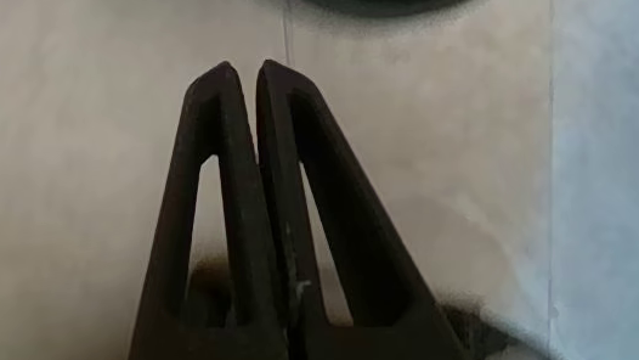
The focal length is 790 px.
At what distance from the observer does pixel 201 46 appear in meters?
0.623

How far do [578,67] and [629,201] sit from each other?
164mm

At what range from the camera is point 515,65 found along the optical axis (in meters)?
0.817

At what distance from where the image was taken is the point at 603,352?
3.119 ft

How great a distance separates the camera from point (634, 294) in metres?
0.949

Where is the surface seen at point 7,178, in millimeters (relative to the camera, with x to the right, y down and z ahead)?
(-232, -1, 560)

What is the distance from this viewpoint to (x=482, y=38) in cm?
79.6

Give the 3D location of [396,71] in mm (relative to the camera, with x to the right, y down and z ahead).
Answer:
(67, -101, 745)

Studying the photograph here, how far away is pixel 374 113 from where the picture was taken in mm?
733

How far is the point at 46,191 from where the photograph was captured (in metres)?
0.577

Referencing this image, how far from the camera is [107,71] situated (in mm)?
593

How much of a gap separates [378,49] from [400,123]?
72 mm

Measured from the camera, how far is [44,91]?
56.7 cm

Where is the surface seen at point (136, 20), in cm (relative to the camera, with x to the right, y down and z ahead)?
(-14.4, -12.5, 59.9)
